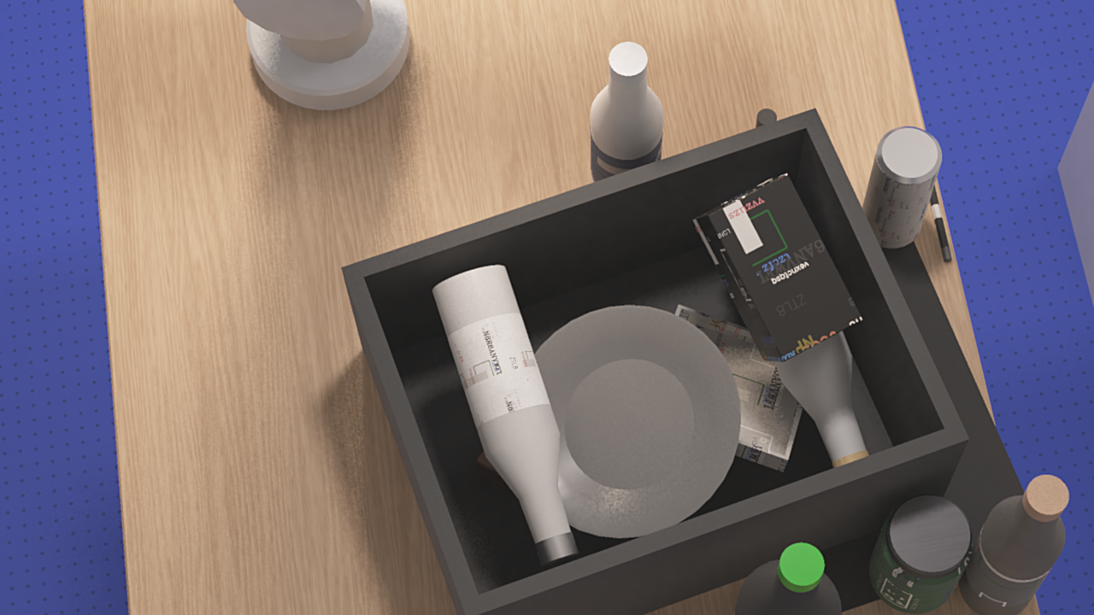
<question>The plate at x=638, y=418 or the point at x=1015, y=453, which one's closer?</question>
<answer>the plate at x=638, y=418</answer>
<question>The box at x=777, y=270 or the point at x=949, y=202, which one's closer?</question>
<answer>the box at x=777, y=270</answer>
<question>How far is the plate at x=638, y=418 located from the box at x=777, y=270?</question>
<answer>about 0.5 feet</answer>
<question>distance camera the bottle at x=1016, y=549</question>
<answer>about 5.5 feet</answer>
